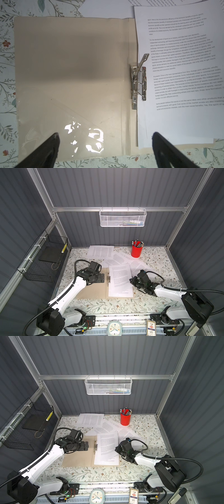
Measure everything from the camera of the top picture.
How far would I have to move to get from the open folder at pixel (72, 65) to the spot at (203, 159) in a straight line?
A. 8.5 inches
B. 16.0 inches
B. 16.0 inches

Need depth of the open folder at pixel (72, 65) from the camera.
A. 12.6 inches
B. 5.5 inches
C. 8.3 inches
C. 8.3 inches

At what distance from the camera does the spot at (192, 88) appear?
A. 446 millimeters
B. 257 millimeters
B. 257 millimeters

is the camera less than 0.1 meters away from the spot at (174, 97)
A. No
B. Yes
A. No

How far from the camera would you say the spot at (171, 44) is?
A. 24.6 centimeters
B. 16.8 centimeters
A. 24.6 centimeters

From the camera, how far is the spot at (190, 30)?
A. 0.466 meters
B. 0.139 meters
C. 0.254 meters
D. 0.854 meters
C. 0.254 meters

